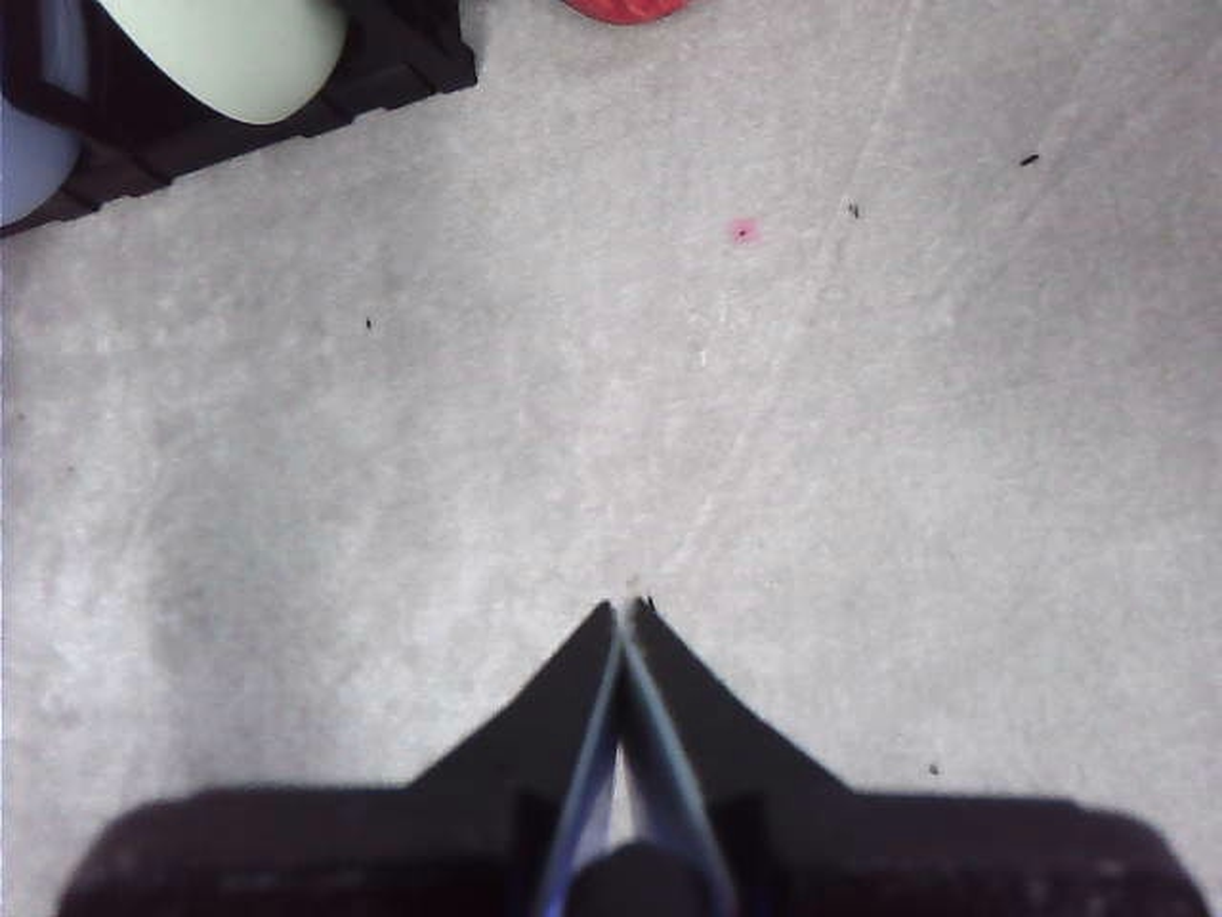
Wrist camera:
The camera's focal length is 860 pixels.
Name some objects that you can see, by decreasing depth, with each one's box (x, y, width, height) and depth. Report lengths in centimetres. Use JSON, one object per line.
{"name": "black dish rack", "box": [0, 0, 477, 235], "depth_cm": 37.8}
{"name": "light green bowl", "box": [97, 0, 249, 124], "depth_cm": 26.6}

